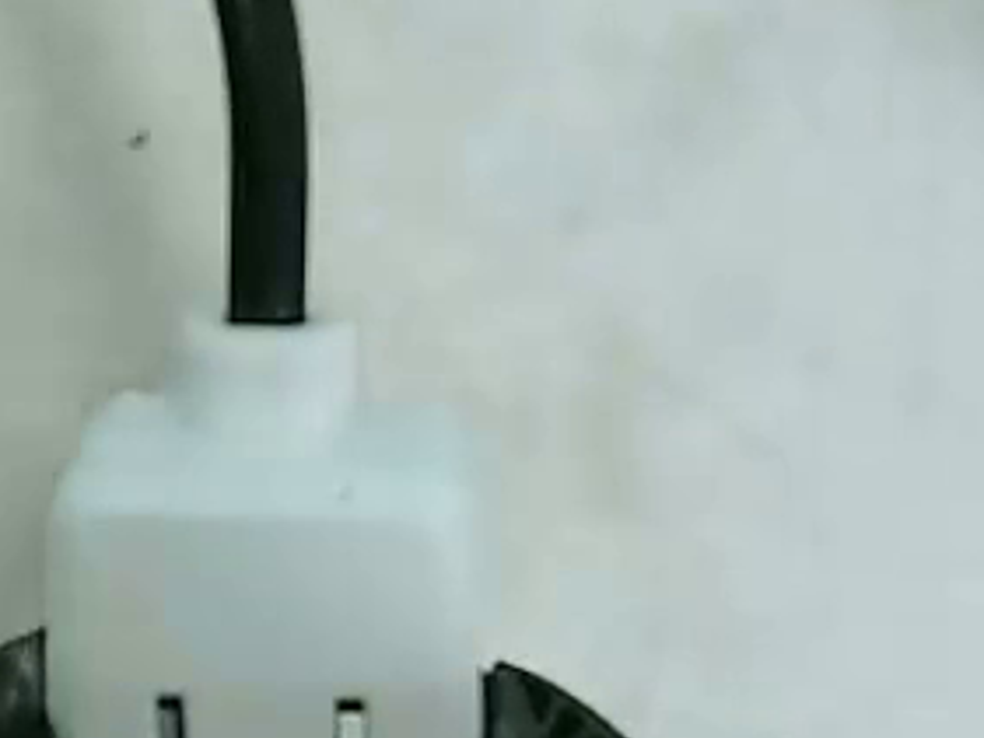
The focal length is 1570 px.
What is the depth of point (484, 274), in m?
0.128
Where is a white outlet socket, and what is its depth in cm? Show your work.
Location: (260, 550)
Opposite edges: (47, 697), (477, 697)
Apparent size = 477 - 47 = 430 px
Real size ~ 3.3 cm
Distance = focal length * real size / apparent size = 1570 * 3.3 / 430 = 12.0 cm
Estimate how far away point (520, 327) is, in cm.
12.9
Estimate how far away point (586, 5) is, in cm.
11.9
